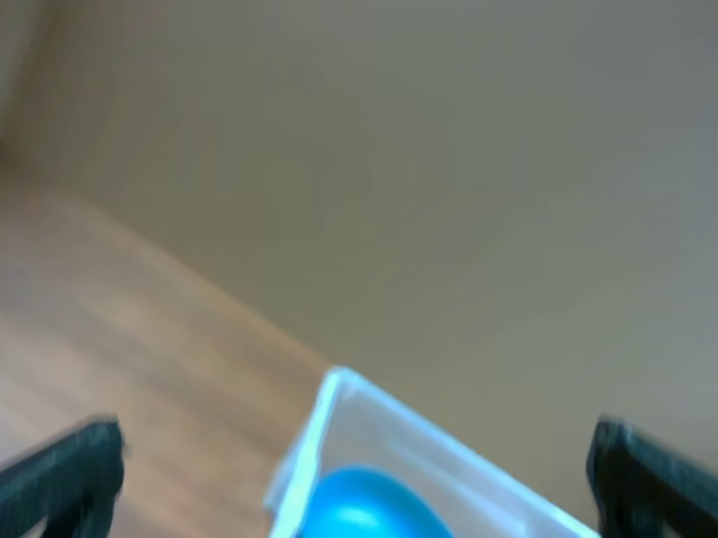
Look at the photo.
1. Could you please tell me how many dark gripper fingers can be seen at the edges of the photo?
Two dark gripper fingers can be seen.
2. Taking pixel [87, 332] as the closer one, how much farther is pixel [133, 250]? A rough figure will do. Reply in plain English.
Pixel [133, 250] is farther by 16cm.
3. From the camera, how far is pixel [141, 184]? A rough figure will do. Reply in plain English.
About 72cm from the camera.
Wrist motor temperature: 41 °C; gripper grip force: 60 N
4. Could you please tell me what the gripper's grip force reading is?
The gripper's grip force reading is 60 N.
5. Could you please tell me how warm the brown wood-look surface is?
I'm sorry, but I can't tell the surface's temperature from a photo.
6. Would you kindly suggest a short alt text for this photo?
Rounded blue object in a translucent container
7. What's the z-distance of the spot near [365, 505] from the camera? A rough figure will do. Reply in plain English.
48cm from the camera.
